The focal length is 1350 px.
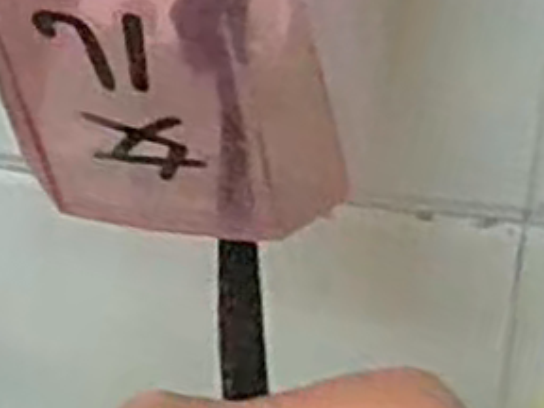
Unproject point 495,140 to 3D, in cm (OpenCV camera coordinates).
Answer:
(7.0, -2.0, 42.9)

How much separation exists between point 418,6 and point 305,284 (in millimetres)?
126

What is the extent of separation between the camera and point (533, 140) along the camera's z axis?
16.85 inches

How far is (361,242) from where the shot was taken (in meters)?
0.468

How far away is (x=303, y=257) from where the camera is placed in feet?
1.541

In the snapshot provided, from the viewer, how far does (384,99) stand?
16.40 inches

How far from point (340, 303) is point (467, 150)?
0.272ft

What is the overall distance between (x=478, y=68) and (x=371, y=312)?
115 mm

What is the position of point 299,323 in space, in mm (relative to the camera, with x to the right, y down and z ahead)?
(10, 43, 488)

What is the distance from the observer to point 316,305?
19.07 inches

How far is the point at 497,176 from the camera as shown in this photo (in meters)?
0.442

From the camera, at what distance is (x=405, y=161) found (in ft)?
1.432

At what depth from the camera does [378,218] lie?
463 mm

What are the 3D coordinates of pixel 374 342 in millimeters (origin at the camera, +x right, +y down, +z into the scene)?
(37, 50, 493)

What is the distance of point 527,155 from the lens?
433mm
